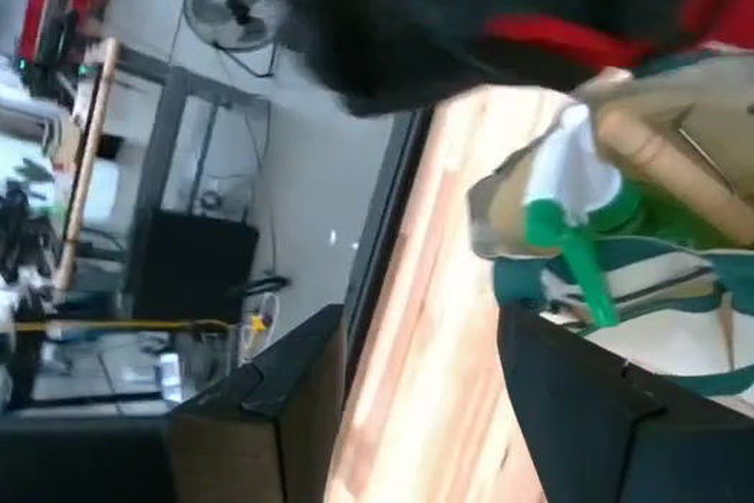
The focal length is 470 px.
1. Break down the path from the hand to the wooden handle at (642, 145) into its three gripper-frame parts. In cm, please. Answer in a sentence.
It's 11.1cm right, 2.7cm up and 12.4cm forward.
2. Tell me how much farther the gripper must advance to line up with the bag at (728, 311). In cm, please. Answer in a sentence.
It's 7.1cm.
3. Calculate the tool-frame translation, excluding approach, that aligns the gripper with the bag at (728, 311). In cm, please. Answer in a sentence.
Shift 13.0cm right and 3.2cm down.
